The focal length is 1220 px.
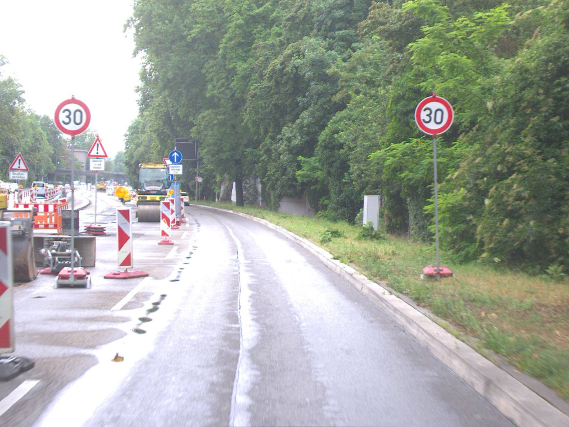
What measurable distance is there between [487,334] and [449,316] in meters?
2.05

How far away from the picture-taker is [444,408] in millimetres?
8760

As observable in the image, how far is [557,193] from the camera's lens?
21.8 metres

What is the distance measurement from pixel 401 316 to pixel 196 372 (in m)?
5.30

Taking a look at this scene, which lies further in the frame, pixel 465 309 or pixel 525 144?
pixel 525 144

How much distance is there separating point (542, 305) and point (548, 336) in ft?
9.53

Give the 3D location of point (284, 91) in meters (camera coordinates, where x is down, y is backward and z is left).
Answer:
(-6.94, -69.99, 0.02)

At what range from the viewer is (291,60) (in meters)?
67.7

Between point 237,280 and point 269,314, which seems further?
point 237,280

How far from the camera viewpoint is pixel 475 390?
31.5 feet

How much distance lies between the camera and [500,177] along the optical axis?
23720mm

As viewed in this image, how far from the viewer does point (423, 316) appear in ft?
45.3

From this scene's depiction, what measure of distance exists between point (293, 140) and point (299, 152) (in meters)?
1.82

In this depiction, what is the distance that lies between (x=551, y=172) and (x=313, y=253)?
30.3 feet

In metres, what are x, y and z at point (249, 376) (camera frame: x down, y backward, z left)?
(1.32, -9.94, 0.29)

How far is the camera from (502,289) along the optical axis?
56.2ft

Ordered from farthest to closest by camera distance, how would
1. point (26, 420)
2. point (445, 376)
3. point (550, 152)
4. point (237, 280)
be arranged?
point (550, 152) > point (237, 280) > point (445, 376) > point (26, 420)

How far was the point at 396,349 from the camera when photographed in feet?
39.6

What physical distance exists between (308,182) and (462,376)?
185ft

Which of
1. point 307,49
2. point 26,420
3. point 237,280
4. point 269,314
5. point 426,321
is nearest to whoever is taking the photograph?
point 26,420

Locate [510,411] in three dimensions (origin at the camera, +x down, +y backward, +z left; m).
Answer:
(1.37, -8.49, -1.58)

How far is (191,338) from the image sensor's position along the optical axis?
41.4ft

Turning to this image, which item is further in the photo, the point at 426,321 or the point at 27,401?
the point at 426,321
